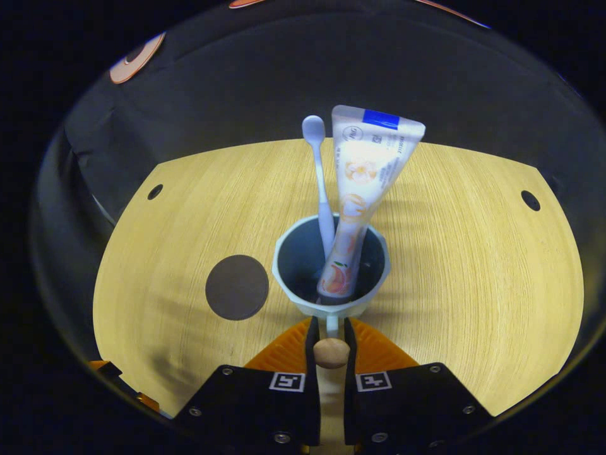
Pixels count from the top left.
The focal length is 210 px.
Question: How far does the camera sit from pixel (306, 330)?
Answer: approx. 11 centimeters

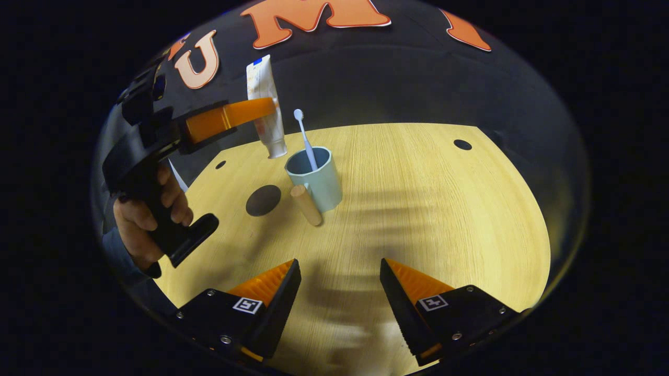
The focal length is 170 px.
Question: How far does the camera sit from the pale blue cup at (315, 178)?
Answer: approx. 23 centimeters

